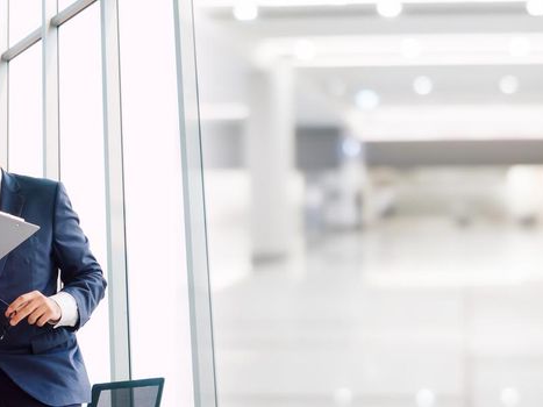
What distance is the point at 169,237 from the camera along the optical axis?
3.49 m

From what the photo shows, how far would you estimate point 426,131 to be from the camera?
164cm

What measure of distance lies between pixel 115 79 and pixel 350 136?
2193 mm

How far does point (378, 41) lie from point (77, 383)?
1.21 meters

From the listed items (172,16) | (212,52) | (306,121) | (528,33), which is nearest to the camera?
(528,33)

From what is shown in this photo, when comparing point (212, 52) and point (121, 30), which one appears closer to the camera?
point (212, 52)

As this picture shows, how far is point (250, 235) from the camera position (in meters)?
2.16

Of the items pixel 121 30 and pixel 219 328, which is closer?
pixel 219 328

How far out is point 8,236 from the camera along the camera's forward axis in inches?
71.3

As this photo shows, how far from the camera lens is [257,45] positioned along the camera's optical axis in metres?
2.01

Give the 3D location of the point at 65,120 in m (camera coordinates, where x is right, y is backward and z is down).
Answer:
(-1.21, -4.46, -0.49)

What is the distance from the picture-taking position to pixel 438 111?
64.7 inches

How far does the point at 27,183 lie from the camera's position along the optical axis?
85.8 inches

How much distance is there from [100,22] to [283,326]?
2310 mm

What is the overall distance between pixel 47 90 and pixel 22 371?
277 cm

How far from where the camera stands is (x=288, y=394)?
1.99 metres

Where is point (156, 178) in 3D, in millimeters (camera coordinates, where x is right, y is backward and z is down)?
(-537, -3578, -117)

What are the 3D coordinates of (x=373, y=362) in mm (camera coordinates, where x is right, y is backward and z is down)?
(231, -1785, 361)

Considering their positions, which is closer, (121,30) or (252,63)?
(252,63)

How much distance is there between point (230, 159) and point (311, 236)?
0.55 m

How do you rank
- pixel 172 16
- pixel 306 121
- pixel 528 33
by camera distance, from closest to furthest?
pixel 528 33, pixel 306 121, pixel 172 16

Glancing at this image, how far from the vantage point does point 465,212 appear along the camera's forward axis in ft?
5.26

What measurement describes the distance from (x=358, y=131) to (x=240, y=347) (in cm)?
85
